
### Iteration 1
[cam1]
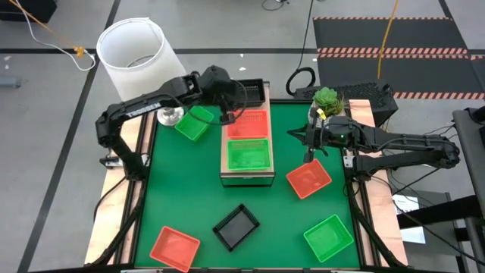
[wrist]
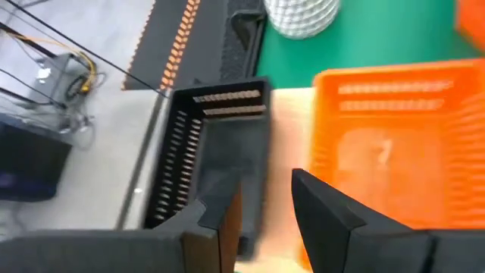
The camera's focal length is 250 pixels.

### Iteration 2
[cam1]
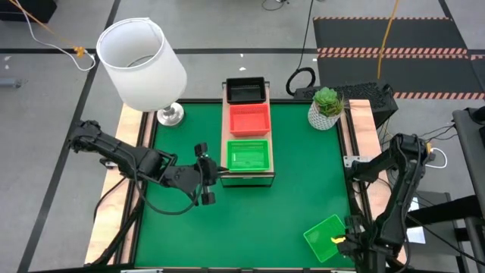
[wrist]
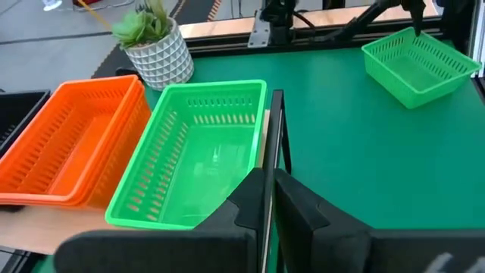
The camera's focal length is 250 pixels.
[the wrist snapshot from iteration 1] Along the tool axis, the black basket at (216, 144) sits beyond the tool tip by 172 mm.
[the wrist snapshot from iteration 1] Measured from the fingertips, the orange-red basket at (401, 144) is 165 mm away.
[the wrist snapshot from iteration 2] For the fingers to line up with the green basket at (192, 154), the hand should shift 72 mm left.
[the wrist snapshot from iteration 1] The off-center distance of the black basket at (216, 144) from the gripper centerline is 44 mm left.
